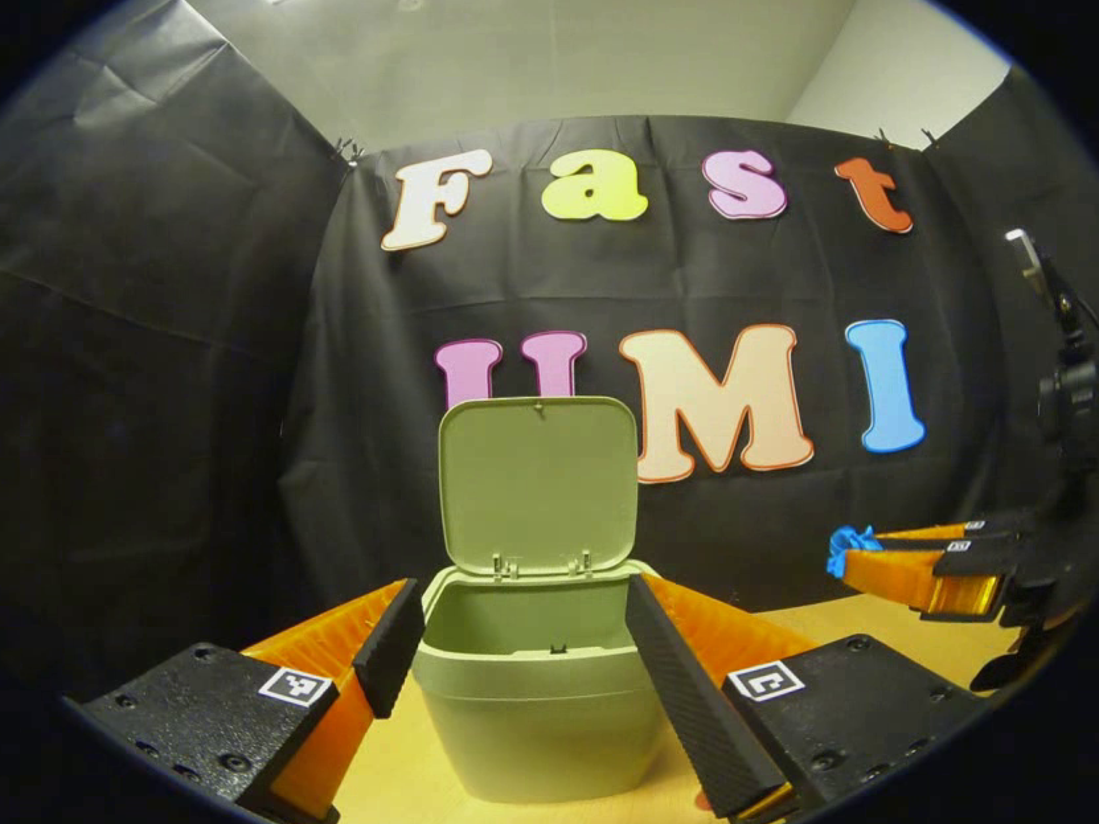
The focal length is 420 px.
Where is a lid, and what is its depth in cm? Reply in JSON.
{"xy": [536, 451], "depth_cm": 37.8}
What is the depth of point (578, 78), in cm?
151.4
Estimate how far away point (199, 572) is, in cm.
50.4
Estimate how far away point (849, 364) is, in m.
0.621
